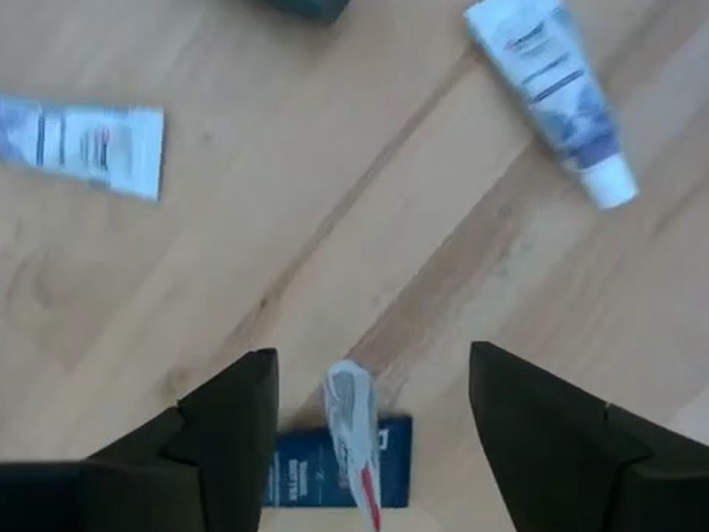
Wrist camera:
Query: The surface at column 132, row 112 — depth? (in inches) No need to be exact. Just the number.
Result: 8
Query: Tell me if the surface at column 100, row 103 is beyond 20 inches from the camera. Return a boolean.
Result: False
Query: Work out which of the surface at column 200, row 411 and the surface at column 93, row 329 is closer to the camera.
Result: surface at column 200, row 411
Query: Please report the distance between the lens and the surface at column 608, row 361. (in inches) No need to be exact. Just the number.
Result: 9
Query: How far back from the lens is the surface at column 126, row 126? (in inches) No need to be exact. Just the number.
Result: 8
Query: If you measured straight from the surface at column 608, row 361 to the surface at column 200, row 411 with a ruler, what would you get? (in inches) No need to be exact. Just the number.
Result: 9
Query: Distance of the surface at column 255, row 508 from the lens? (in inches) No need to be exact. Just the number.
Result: 3
